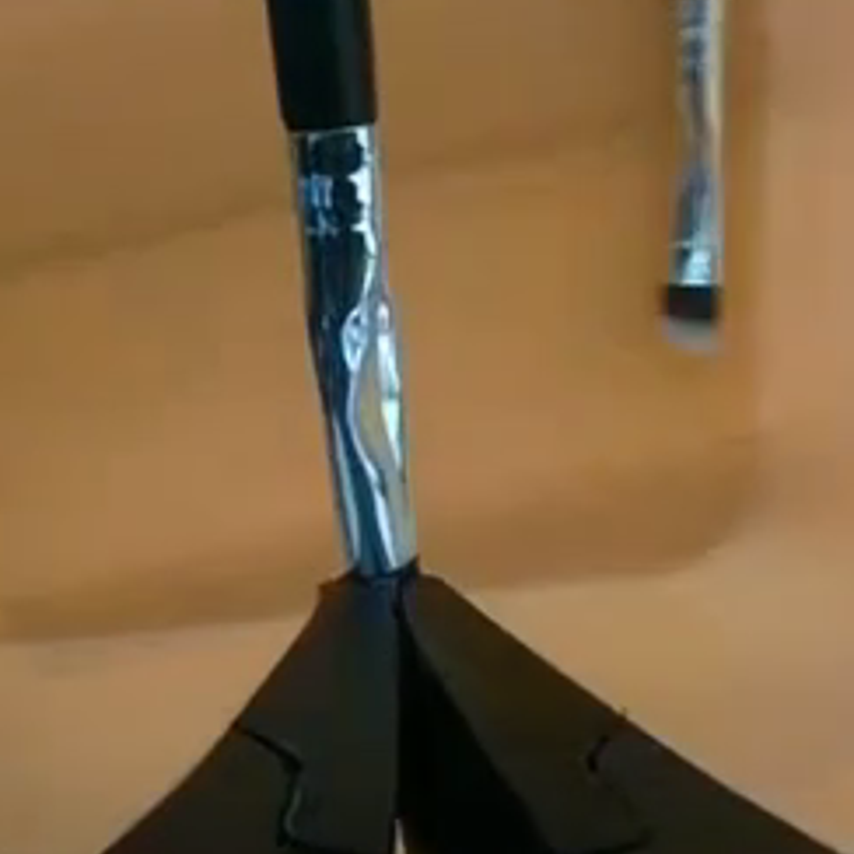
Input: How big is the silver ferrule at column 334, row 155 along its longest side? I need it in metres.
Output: About 0.040 m.
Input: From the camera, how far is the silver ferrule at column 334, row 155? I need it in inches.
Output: Somewhere near 4.0 in.
